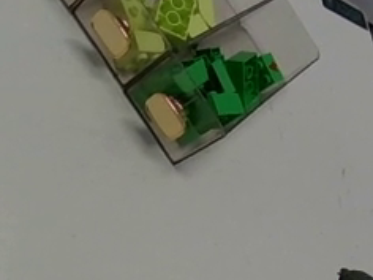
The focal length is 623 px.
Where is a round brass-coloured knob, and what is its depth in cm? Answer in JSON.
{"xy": [166, 112], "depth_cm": 49.8}
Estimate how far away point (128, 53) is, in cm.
49.8
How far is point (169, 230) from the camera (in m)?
0.512
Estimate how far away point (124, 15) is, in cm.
48.8
